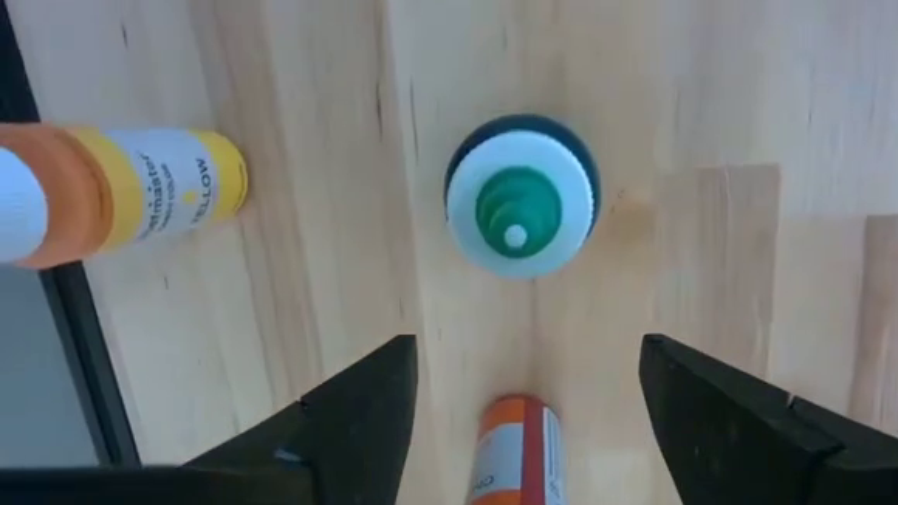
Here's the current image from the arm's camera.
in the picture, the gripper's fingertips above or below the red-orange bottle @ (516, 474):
above
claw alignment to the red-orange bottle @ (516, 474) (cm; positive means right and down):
[-0.4, 5.9]
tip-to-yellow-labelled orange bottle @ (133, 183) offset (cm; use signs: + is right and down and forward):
[-10.8, -3.2, 4.0]
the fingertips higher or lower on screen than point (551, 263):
lower
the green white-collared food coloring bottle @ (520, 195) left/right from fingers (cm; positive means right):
-0.4
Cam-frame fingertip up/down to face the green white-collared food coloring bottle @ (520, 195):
up
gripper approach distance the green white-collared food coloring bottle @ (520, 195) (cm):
3.4
